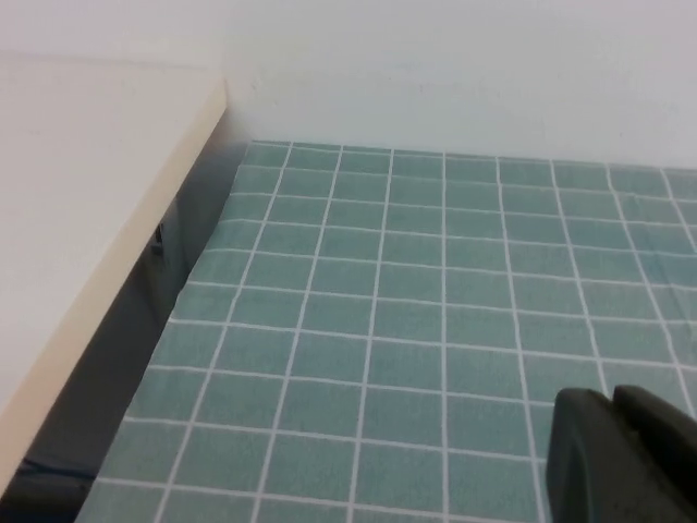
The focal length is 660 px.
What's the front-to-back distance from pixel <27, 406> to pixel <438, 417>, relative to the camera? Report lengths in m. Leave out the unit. 0.061
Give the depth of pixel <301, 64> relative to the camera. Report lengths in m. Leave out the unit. 0.570
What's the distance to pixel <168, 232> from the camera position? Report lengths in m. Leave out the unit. 0.607
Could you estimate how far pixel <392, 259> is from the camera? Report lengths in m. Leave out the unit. 0.489
